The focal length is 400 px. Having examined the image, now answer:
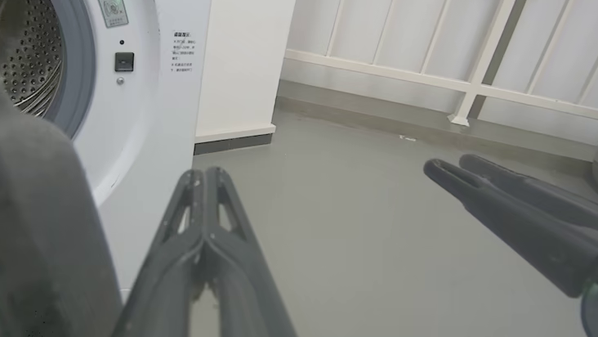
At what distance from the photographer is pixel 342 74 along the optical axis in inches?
76.84

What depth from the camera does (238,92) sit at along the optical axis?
1.254 m

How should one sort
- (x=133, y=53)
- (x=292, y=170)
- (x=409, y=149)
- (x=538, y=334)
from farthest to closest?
1. (x=409, y=149)
2. (x=292, y=170)
3. (x=538, y=334)
4. (x=133, y=53)

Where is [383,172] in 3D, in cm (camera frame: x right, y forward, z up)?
(27.5, 144.4, -1.1)

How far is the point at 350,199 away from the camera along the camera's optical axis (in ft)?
4.052

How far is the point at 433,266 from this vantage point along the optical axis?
104.2cm

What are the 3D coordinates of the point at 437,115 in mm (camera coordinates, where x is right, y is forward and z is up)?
(613, 1979, 242)

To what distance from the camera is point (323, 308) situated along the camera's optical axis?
834mm

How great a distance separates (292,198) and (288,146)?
343mm

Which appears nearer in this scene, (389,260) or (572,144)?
(389,260)

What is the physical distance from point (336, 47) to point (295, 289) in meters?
1.322

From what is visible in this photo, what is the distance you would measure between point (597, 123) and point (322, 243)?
57.34 inches

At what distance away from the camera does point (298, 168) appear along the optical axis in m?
1.335

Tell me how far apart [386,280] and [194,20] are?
72.9 centimetres

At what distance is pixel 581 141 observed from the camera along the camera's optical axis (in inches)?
75.22

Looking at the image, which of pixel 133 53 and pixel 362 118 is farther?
pixel 362 118

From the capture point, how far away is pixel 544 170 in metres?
1.716

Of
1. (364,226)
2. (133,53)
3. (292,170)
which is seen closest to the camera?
(133,53)

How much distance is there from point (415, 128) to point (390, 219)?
80.4 cm

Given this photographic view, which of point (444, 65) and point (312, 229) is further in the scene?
point (444, 65)

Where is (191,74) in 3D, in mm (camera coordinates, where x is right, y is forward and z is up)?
(-127, 465, 113)

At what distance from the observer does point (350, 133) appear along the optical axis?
1.692 meters

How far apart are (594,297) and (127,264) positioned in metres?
0.504
